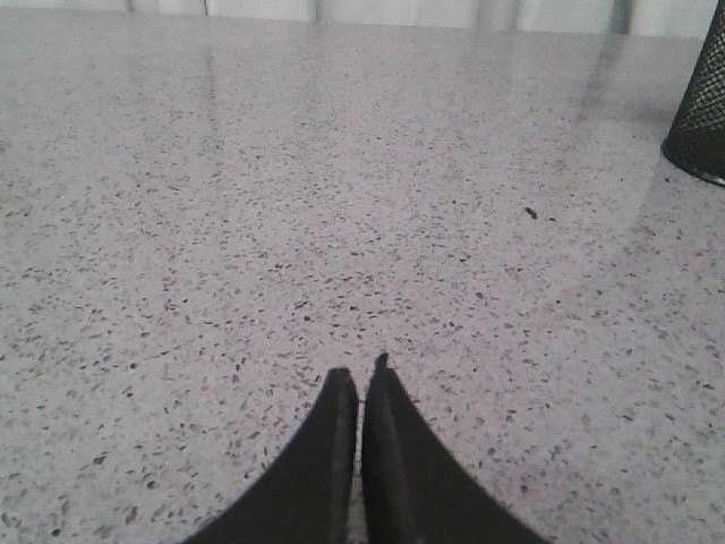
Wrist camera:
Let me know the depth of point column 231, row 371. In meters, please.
0.177
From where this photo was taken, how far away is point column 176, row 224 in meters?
0.244
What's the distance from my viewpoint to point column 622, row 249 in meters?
0.243
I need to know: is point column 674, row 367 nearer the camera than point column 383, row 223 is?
Yes
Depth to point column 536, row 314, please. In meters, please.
0.206
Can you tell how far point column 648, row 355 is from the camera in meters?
0.191
